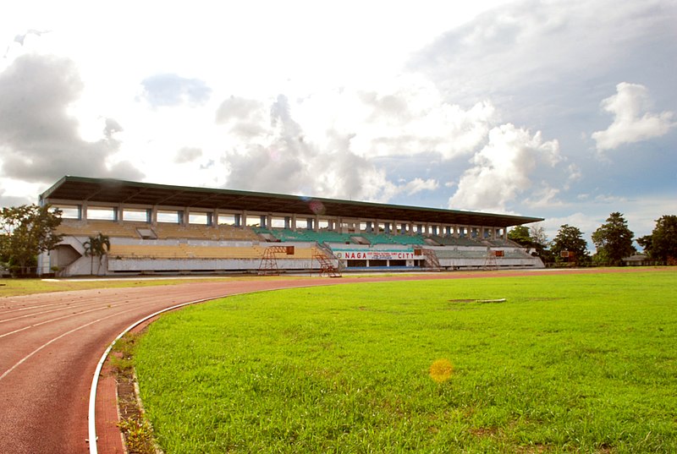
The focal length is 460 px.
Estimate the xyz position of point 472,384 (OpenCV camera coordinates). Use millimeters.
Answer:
(2108, 2474, 7254)

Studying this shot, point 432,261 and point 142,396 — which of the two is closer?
point 142,396

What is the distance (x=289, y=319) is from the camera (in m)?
14.6

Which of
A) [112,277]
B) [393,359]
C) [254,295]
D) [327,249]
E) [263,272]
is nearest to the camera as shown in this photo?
[393,359]

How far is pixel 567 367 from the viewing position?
324 inches

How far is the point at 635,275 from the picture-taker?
47.8 metres

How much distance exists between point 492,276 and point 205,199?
38116 mm

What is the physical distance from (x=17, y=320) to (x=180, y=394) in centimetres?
1210

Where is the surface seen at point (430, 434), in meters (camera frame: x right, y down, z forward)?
(1.11, 2.51, 5.59)

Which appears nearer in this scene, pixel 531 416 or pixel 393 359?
pixel 531 416

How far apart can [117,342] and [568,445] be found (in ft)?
35.1

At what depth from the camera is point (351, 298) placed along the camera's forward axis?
22.1 meters

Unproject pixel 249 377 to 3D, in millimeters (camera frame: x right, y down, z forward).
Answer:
(-1525, 2574, 7887)

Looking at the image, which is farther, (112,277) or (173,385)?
(112,277)

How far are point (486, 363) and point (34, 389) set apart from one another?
26.6ft

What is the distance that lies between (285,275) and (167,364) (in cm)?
4741

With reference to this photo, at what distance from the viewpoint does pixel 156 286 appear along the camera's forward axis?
33.1 m

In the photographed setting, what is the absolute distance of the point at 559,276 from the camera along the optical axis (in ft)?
156

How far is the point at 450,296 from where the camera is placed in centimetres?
2206

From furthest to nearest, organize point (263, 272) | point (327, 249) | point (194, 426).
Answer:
1. point (327, 249)
2. point (263, 272)
3. point (194, 426)

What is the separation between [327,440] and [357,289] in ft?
75.0

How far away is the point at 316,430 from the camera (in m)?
5.75

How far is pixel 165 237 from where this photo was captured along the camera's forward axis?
60375mm
